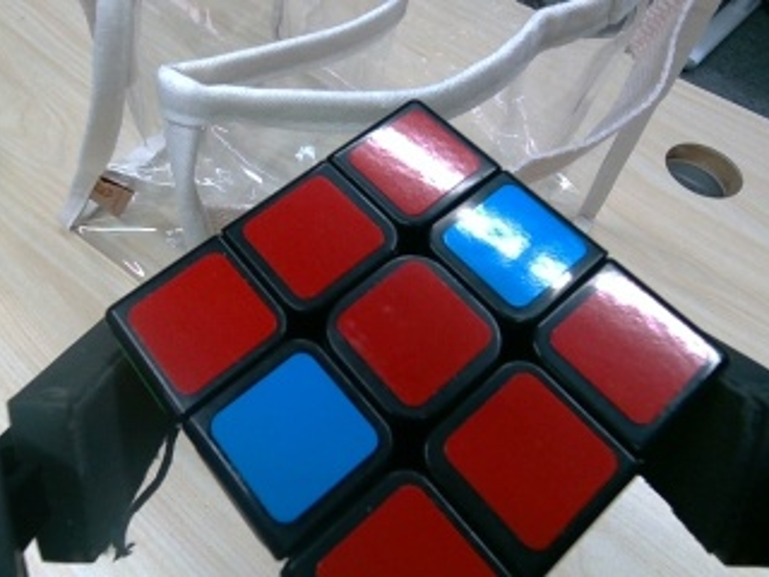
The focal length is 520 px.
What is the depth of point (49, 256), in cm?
28.9
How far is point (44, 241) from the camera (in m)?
0.294
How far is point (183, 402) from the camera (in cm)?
5.5
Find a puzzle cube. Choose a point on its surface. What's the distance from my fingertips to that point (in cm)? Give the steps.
Where the fingertips would meet: pixel (381, 318), depth: about 11.2 cm
Puzzle cube: pixel (409, 344), depth: about 5.6 cm
Ahead = object depth - fingertip depth = 5.6 - 11.2 = -5.6 cm
Right of the fingertips: about -0.1 cm
Down from the fingertips: about 0.0 cm
Distance = sqrt(ahead^2 + right^2 + down^2) = sqrt((-5.6)^2 + (-0.1)^2 + 0.0^2) = 5.6 cm
